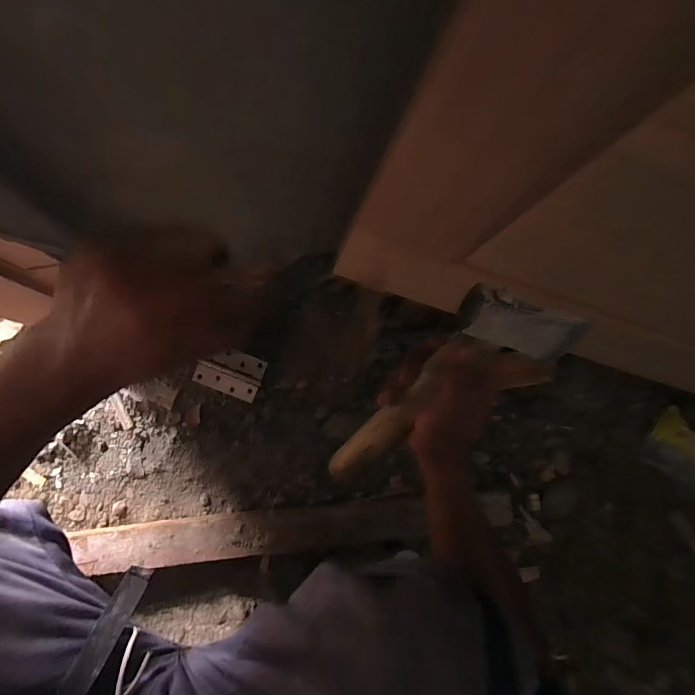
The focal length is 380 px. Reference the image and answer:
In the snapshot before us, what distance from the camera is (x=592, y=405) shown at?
656 mm

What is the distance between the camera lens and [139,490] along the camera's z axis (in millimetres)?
553

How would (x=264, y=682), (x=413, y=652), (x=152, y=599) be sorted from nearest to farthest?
(x=413, y=652)
(x=264, y=682)
(x=152, y=599)

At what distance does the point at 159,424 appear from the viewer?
56.7 centimetres

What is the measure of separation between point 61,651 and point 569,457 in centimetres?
70.1

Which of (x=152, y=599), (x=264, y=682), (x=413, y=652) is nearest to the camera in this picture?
(x=413, y=652)

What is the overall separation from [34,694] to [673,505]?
3.042ft

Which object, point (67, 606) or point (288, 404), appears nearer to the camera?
point (67, 606)

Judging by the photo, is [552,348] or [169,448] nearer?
[552,348]

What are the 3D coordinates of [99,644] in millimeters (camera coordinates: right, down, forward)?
(-212, 254, 292)

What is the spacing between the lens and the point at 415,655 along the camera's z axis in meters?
0.206

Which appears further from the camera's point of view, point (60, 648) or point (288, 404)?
point (288, 404)

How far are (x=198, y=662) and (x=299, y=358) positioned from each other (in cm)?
40.2

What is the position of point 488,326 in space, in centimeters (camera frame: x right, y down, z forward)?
(9.4, -1.3, 26.0)

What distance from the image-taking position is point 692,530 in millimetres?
685

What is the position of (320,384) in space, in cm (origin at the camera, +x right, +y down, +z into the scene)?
(-4.6, 6.4, 61.4)

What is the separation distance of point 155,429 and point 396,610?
0.477 metres

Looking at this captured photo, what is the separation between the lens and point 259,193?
0.527m

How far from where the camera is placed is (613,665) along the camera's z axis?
23.99 inches

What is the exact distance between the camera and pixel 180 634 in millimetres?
519

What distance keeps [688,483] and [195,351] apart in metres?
0.887

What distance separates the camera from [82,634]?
0.953 feet

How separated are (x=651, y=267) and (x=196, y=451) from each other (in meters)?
0.911
